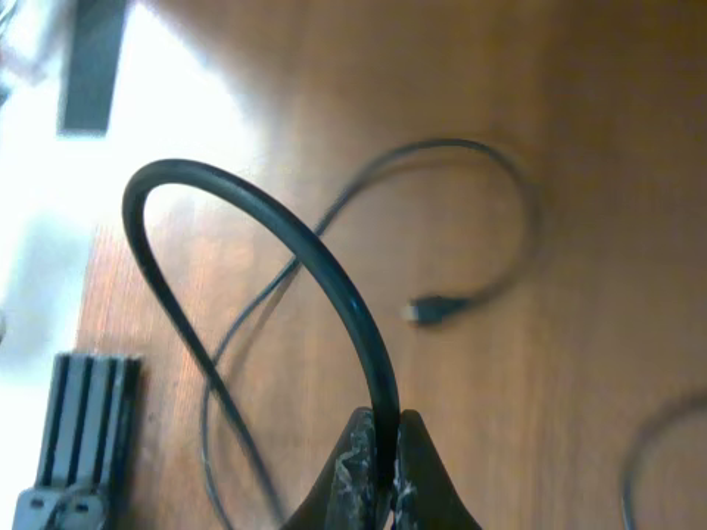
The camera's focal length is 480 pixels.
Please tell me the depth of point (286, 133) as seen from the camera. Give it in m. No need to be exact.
0.43 m
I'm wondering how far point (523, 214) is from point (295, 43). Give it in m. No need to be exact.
0.26 m
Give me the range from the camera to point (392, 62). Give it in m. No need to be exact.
0.43 m
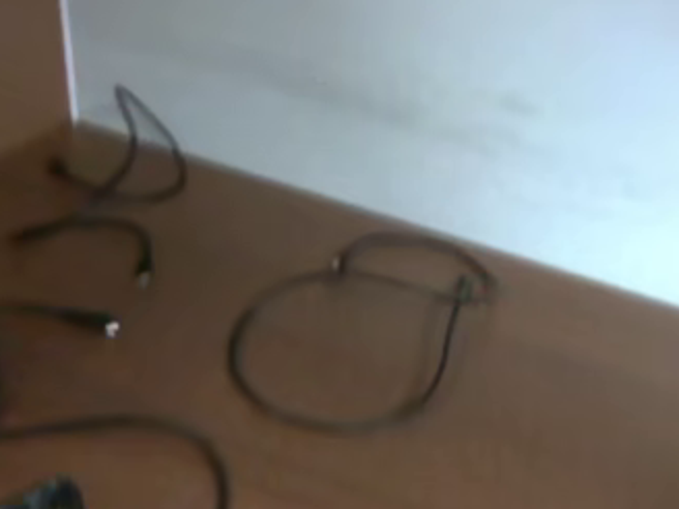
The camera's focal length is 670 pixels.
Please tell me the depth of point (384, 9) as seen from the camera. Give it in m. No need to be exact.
0.69 m
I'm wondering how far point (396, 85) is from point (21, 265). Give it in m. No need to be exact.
0.40 m
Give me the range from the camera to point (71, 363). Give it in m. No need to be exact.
0.53 m
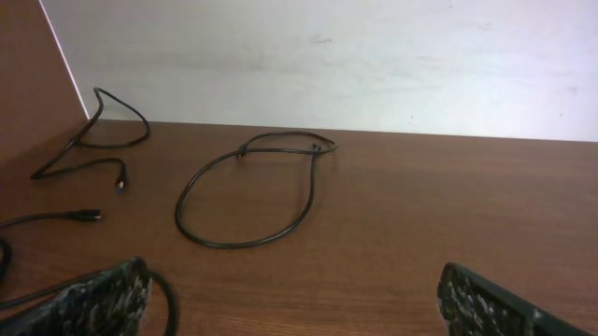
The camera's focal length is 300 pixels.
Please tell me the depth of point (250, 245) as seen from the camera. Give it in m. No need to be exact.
0.34 m
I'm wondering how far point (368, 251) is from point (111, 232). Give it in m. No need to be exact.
0.30 m
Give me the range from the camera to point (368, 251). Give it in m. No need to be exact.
0.33 m
